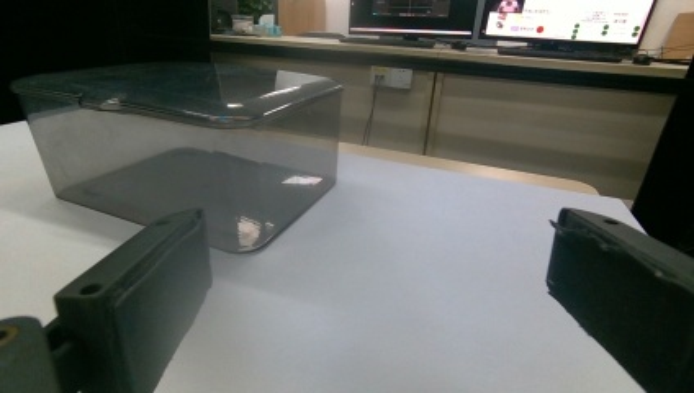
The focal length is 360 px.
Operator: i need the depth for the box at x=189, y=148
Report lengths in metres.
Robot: About 0.235 m.
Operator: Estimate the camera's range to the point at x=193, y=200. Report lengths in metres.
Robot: About 0.256 m.
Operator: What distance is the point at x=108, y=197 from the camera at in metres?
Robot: About 0.294 m.
